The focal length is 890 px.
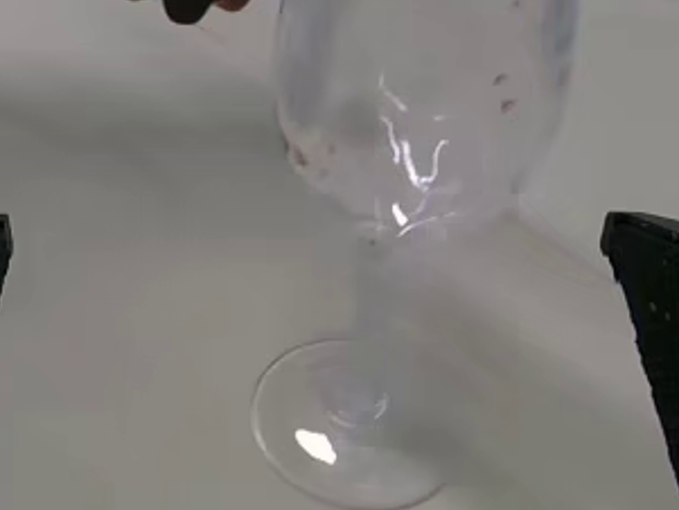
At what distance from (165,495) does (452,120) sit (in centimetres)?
14.1

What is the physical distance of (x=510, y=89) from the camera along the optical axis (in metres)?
0.189

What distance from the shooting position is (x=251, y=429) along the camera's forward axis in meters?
0.282

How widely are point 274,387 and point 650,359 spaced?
202mm

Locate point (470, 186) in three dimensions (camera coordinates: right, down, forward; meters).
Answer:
(0.028, -0.016, 0.201)

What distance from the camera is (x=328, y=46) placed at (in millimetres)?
186

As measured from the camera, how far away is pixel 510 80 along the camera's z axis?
187mm

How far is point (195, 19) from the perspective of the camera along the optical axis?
33.7 centimetres

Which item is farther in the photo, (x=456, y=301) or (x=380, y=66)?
(x=456, y=301)

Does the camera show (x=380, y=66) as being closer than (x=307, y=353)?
Yes

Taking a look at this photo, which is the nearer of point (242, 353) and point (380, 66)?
point (380, 66)

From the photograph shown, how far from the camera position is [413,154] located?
0.194 m

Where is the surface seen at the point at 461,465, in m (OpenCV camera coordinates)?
(0.036, 0.063, 0.285)

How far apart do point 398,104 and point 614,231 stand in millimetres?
87

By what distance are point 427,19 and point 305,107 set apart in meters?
0.034

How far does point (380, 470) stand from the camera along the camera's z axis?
0.278 metres

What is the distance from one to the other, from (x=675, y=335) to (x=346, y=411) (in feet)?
0.666

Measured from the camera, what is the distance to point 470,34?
17.9 cm

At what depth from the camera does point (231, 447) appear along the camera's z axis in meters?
0.276

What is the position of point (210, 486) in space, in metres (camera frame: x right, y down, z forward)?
(-0.038, 0.067, 0.265)

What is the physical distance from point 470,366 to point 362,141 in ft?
0.463
